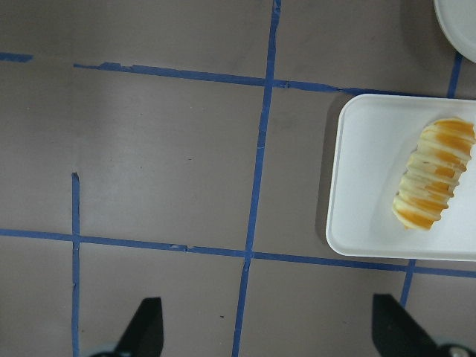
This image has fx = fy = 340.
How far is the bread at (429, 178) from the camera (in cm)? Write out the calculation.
Actual size ≈ 15.2 cm
Edge pixels: (406, 228), (459, 118)
Size in pixels = sqrt((459 - 406)^2 + (228 - 118)^2) = 122 px
Distance = focal length * actual size / size in pixels = 340 * 15.2 / 122 = 42.4 cm
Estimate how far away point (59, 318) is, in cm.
51.2
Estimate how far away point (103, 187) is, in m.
0.47
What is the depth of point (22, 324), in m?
0.51
